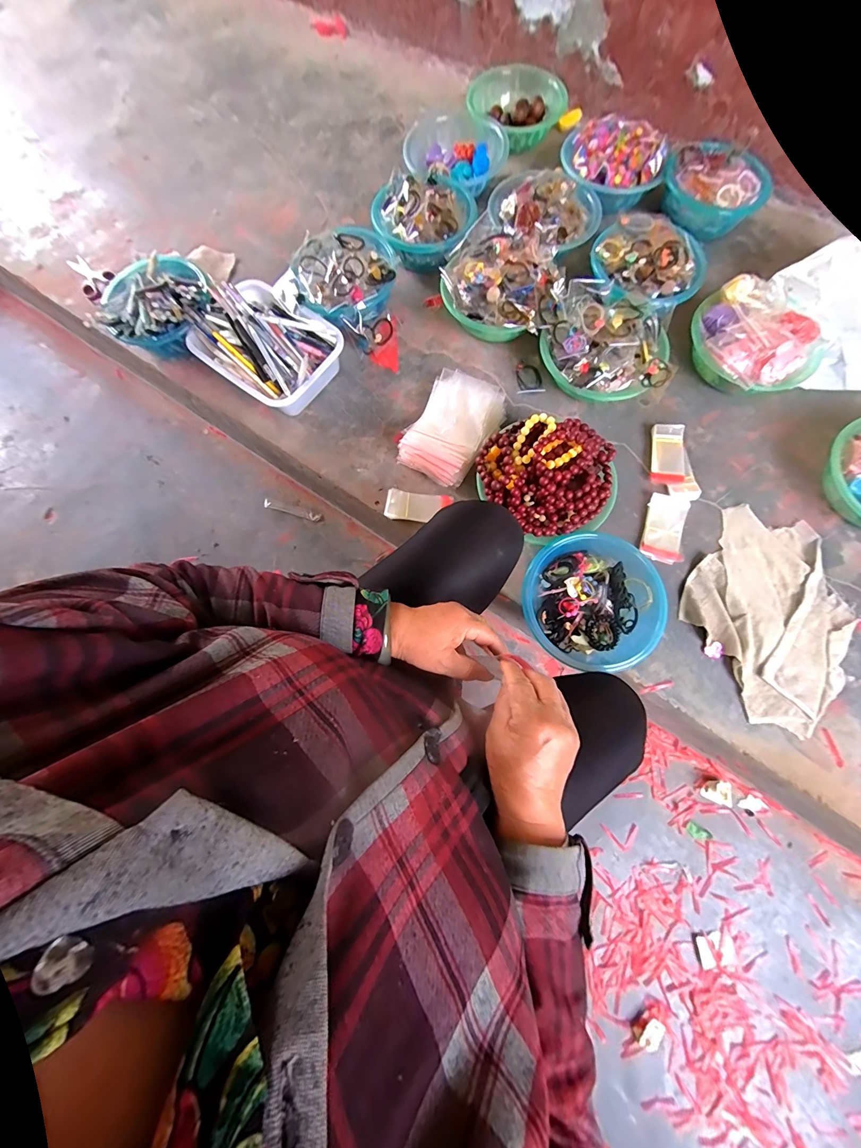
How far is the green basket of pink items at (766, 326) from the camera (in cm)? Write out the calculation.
Endpoints: (690, 343), (826, 343)
True size ≈ 26.5 cm
Size in the image = 826 − 690 = 136 px
Focal length ≈ 370 px
Distance = focal length × true size / size in the image = 370 × 26.5 / 136 = 72.1 cm
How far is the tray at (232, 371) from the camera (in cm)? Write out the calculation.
Endpoints: (193, 325), (312, 401)
True size ≈ 28.7 cm
Size in the image = √((312 − 193)² + (401 − 325)²) = 141 px
Distance = focal length × true size / size in the image = 370 × 28.7 / 141 = 75.3 cm
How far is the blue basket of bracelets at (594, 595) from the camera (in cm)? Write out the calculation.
Endpoints: (521, 603), (668, 603)
True size ≈ 25.0 cm
Size in the image = 668 − 521 = 147 px
Distance = focal length × true size / size in the image = 370 × 25.0 / 147 = 62.9 cm
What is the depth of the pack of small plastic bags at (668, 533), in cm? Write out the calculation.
Endpoints: (672, 494), (660, 562)
True size ≈ 12.8 cm
Size in the image = √((672 − 660)² + (562 − 494)²) = 69 px
Distance = focal length × true size / size in the image = 370 × 12.8 / 69 = 68.6 cm
